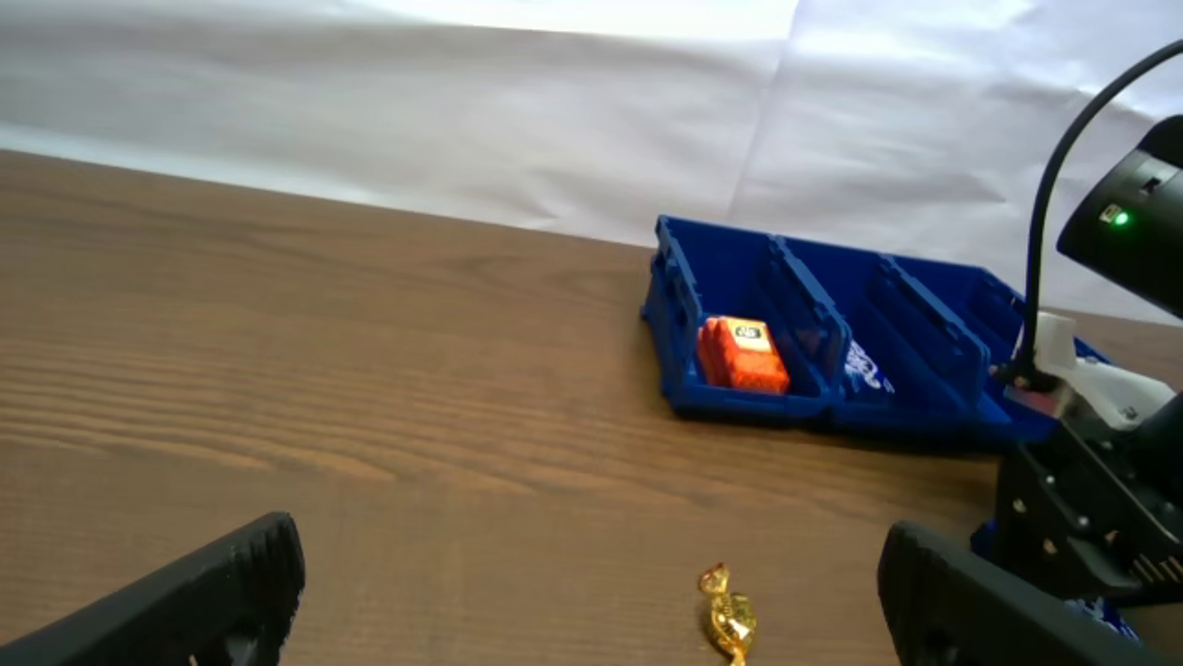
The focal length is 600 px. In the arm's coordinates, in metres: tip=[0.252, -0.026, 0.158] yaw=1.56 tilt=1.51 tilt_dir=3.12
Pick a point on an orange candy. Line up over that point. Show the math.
Orange candy: at (736, 352)
Spot straight below the gripper: below the image
Error right in the image ~ 0.110 m
Error up in the image ~ 0.274 m
Image right, in the arm's axes = (cos(yaw), sin(yaw)) = (cos(1.56), sin(1.56)) = (0.011, 1.000)
Image up, in the arm's axes = (-sin(yaw), cos(yaw)) = (-1.000, 0.011)
Move = error right * image right + error up * image up = 0.110 * (0.011, 1.000) + 0.274 * (-1.000, 0.011) = (-0.273, 0.113) m
New position = tip + move = (0.252, -0.026) + (-0.273, 0.113) = (-0.021, 0.087) m
Length of the move = sqrt((-0.273)**2 + 0.113**2) = 0.295 m
Lined up before the move (within 0.02 m)? 0.295 >= 0.02, so no
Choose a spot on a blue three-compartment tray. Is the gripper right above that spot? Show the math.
Blue three-compartment tray: at (930, 313)
Spot straight below the gripper: below the image
Error right in the image ~ 0.251 m
Error up in the image ~ 0.326 m
Image right, in the arm's axes = (cos(yaw), sin(yaw)) = (cos(1.56), sin(1.56)) = (0.011, 1.000)
Image up, in the arm's axes = (-sin(yaw), cos(yaw)) = (-1.000, 0.011)
Move = error right * image right + error up * image up = 0.251 * (0.011, 1.000) + 0.326 * (-1.000, 0.011) = (-0.323, 0.255) m
New position = tip + move = (0.252, -0.026) + (-0.323, 0.255) = (-0.071, 0.229) m
Length of the move = sqrt((-0.323)**2 + 0.255**2) = 0.412 m
Lined up (within 0.02 m)? 0.412 >= 0.02, so no
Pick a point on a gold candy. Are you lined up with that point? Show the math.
Gold candy: at (729, 609)
Spot straight below the gripper: below the image
Error right in the image ~ 0.093 m
Error up in the image ~ 0.110 m
Image right, in the arm's axes = (cos(yaw), sin(yaw)) = (cos(1.56), sin(1.56)) = (0.011, 1.000)
Image up, in the arm's axes = (-sin(yaw), cos(yaw)) = (-1.000, 0.011)
Move = error right * image right + error up * image up = 0.093 * (0.011, 1.000) + 0.110 * (-1.000, 0.011) = (-0.109, 0.094) m
New position = tip + move = (0.252, -0.026) + (-0.109, 0.094) = (0.143, 0.068) m
Length of the move = sqrt((-0.109)**2 + 0.094**2) = 0.144 m
Lined up (within 0.02 m)? 0.144 >= 0.02, so no
